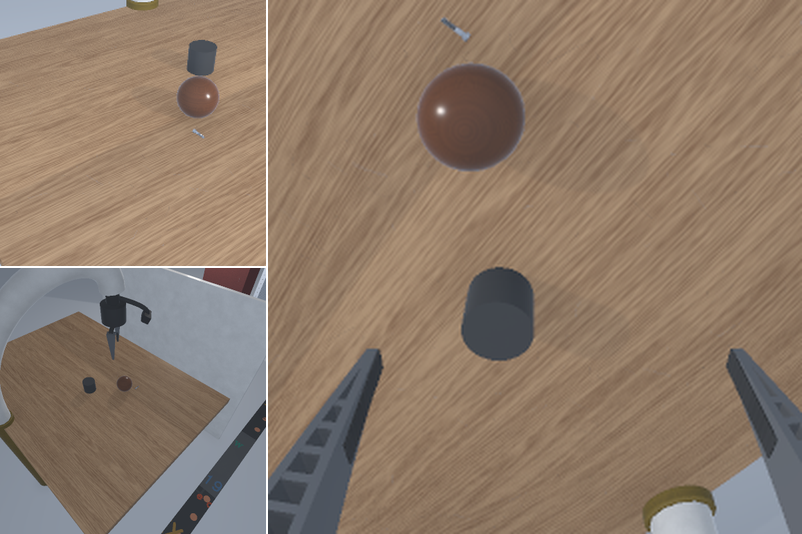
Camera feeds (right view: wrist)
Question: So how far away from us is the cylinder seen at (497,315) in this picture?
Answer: 38.2 centimetres

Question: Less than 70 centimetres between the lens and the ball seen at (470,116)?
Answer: yes

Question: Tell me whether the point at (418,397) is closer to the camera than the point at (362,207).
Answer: no

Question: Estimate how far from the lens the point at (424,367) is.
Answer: 47.2 centimetres

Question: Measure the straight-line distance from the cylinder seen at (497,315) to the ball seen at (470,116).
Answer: 15.2 centimetres

